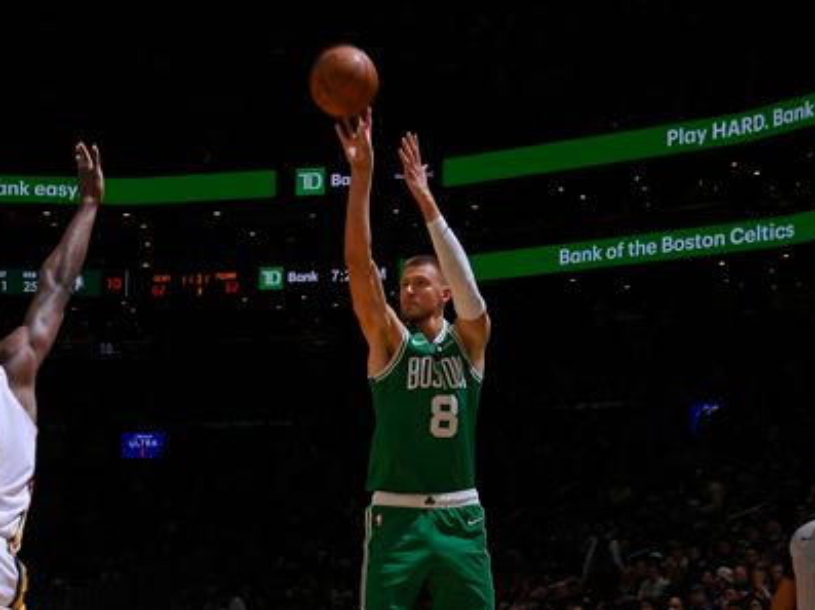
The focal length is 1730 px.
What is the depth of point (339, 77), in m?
5.961
